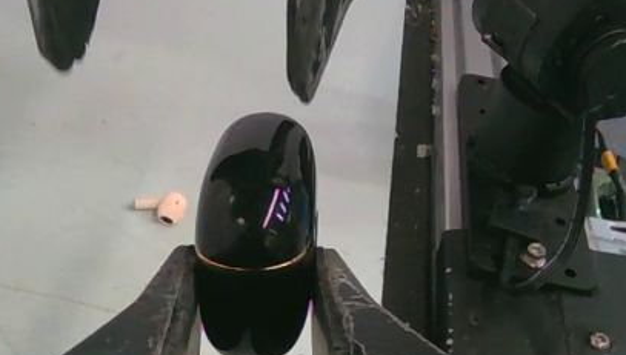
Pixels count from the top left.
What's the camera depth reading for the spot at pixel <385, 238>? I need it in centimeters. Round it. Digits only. 39
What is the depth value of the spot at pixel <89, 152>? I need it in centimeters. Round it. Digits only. 40
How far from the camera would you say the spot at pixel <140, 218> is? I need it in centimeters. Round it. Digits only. 36
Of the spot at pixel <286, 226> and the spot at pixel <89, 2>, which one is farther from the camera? spot at pixel <89, 2>
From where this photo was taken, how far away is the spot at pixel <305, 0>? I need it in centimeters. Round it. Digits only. 14
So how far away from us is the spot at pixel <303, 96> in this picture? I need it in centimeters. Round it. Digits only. 15
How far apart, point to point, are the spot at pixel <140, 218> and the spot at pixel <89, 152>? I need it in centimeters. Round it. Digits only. 7
